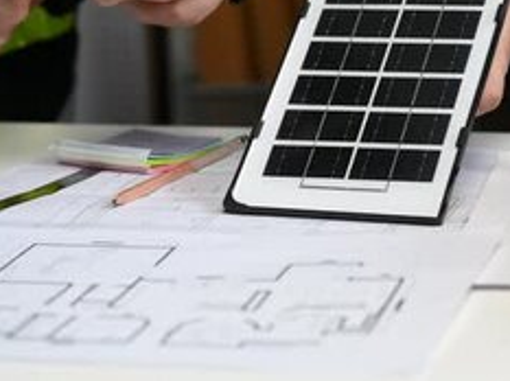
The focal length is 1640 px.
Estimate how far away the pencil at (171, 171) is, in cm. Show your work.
Opposite edges: (111, 203), (246, 138)
Actual size parallel to the image plane ≈ 11.4 cm
Apparent size = √((246 − 111)² + (203 − 138)²) = 150 px
Distance from the camera = focal length × actual size ÷ apparent size = 1640 × 11.4 ÷ 150 = 124.6 cm
